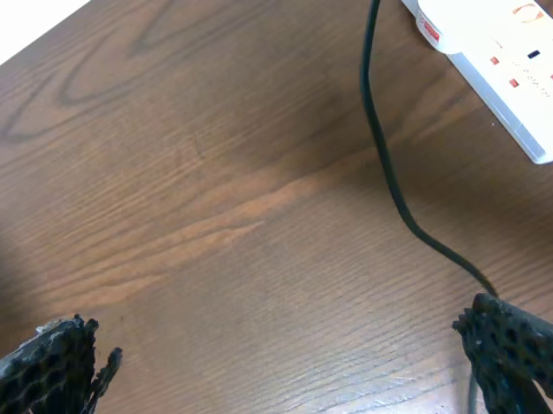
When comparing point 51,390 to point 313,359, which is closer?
point 51,390

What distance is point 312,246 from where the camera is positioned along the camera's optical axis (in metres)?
0.306

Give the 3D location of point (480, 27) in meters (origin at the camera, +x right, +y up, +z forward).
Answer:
(0.150, 0.132, 0.276)

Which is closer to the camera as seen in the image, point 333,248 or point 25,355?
point 25,355

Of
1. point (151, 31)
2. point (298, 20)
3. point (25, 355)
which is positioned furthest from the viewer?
point (151, 31)

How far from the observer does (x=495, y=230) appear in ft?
0.894

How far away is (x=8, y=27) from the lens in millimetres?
426

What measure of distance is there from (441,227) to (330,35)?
0.198m

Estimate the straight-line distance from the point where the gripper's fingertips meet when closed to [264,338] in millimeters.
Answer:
218

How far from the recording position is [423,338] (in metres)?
0.270

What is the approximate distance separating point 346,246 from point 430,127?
0.117 meters

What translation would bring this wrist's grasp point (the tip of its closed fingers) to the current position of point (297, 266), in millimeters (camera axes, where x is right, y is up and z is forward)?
(20, -14, 211)

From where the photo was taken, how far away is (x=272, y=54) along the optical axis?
14.00 inches

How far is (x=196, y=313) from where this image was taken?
1.052 feet

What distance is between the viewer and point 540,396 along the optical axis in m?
0.078

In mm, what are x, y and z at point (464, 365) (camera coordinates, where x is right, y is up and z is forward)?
(130, -109, 260)

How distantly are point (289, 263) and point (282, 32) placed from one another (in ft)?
0.721

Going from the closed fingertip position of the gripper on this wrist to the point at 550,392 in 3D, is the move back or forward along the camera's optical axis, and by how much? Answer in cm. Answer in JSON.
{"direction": "back", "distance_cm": 2.8}

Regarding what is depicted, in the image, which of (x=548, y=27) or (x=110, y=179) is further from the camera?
(x=110, y=179)

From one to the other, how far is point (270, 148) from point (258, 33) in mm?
122

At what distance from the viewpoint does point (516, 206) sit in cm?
27.2

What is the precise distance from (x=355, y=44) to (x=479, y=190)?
16.5 cm

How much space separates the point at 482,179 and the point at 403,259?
3.26 inches

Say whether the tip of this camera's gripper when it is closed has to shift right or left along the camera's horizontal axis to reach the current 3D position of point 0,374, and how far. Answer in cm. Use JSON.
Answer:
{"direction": "left", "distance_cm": 4.8}

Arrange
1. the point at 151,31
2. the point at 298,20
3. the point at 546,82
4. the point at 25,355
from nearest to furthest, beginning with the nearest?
the point at 25,355 → the point at 546,82 → the point at 298,20 → the point at 151,31

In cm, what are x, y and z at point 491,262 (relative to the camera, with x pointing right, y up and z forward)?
(15.3, -4.0, 26.9)

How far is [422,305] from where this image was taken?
0.902ft
